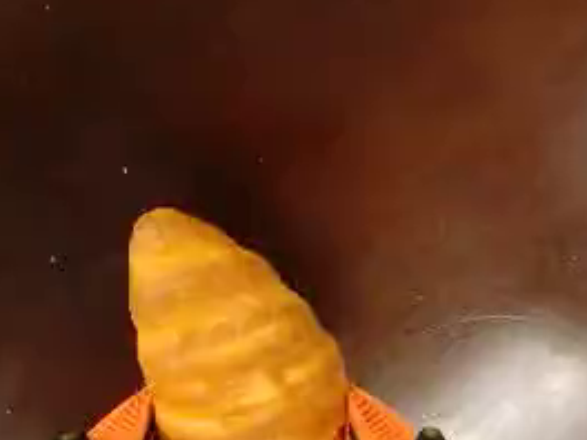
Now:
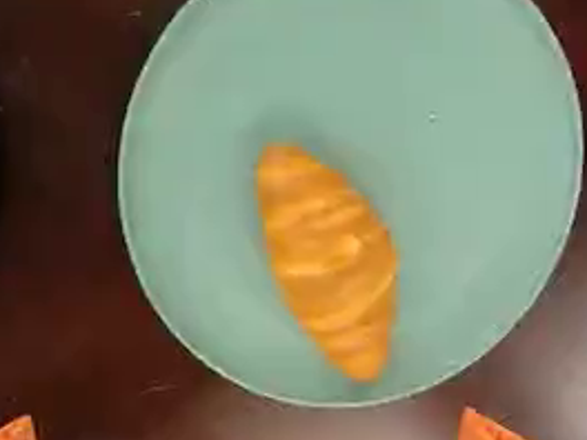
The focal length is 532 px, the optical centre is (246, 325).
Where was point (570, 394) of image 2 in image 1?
out of view
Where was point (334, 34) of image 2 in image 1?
out of view
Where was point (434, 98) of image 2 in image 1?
out of view
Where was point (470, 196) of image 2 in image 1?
out of view
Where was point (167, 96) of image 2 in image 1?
out of view
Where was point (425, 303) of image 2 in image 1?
out of view
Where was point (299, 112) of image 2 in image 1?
out of view
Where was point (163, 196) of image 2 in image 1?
out of view
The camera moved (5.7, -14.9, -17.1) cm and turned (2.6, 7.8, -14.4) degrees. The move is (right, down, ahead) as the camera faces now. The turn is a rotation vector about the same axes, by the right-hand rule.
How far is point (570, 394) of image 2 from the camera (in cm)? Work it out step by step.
In image 1: out of view, so can't triangulate
Estimated depth ~ 35.9 cm
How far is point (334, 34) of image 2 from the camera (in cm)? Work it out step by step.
In image 1: out of view, so can't triangulate
Estimated depth ~ 27.8 cm
